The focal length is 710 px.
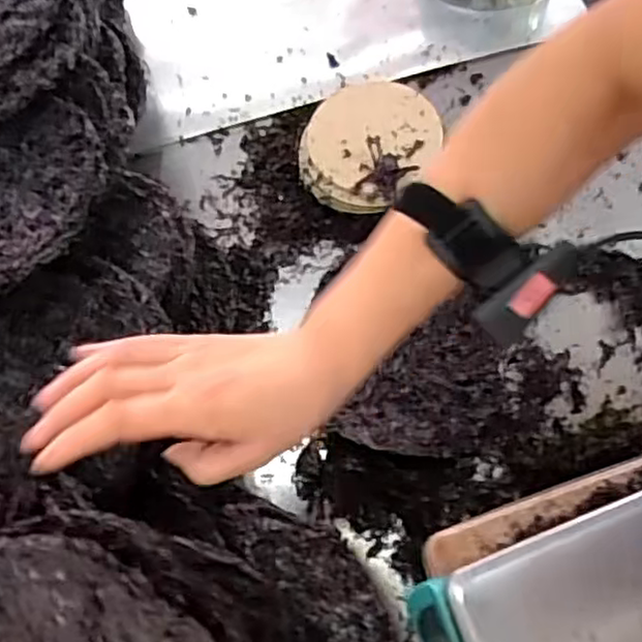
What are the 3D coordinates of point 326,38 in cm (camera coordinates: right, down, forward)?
(0.6, -33.2, 81.0)

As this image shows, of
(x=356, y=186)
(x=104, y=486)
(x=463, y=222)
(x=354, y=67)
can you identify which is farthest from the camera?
(x=354, y=67)

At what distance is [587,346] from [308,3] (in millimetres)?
524

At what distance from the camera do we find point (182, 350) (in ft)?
1.32

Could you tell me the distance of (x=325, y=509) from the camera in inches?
24.63

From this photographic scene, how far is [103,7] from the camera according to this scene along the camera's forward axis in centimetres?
80.2

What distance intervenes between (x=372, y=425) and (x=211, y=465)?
253mm

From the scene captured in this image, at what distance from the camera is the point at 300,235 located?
2.357 ft

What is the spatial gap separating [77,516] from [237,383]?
12.0cm

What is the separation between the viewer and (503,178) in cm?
36.3

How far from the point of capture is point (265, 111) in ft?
2.57

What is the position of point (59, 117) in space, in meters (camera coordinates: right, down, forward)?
(-0.201, -0.158, 0.549)

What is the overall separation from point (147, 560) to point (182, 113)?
0.54m

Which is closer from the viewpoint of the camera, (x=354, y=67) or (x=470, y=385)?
(x=470, y=385)

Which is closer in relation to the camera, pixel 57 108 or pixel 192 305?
pixel 57 108

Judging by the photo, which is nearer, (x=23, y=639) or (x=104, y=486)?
(x=23, y=639)

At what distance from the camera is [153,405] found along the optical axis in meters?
0.37

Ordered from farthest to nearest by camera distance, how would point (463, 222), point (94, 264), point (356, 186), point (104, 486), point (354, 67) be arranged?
point (354, 67)
point (356, 186)
point (94, 264)
point (104, 486)
point (463, 222)

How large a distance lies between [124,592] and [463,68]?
0.63 m

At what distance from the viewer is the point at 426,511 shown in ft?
2.00

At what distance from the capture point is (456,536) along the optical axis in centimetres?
54.1

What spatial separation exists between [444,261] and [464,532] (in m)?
0.26

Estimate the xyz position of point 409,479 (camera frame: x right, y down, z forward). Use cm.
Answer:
(7.7, 13.5, 62.2)
